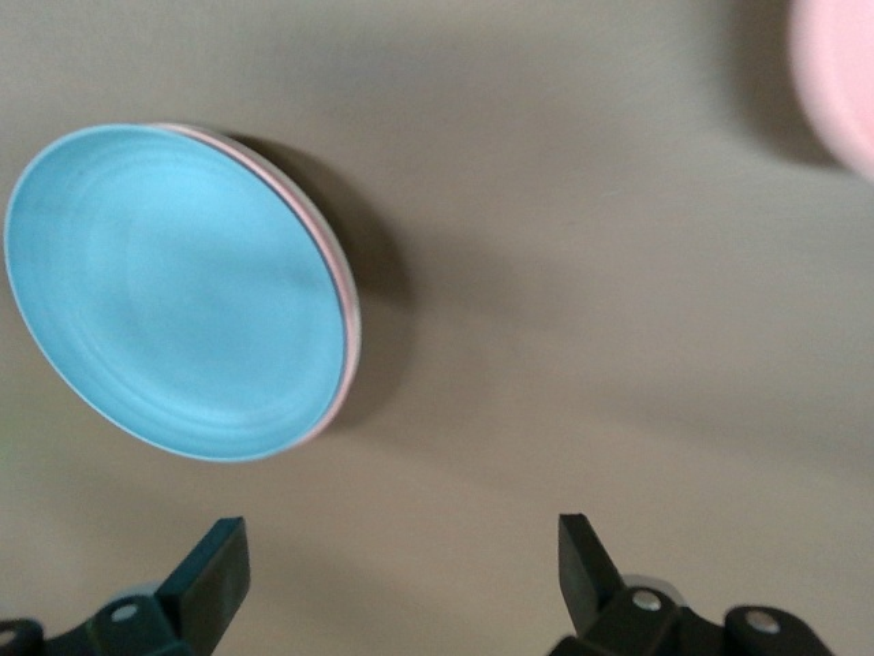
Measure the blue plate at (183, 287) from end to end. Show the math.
Physical size ≈ 21.4 cm
Edges: (46, 149), (322, 425)
Size in the image = √((322 − 46)² + (425 − 149)²) = 390 px
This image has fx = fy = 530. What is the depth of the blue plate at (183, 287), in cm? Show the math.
Distance from the camera = focal length × physical size ÷ size in the image = 530 × 21.4 ÷ 390 = 29.1 cm
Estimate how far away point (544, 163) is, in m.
0.259
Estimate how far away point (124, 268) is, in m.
0.324
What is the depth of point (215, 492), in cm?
41.3
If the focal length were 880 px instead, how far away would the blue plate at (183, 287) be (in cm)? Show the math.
Distance from the camera = focal length × physical size ÷ size in the image = 880 × 21.4 ÷ 390 = 48.3 cm
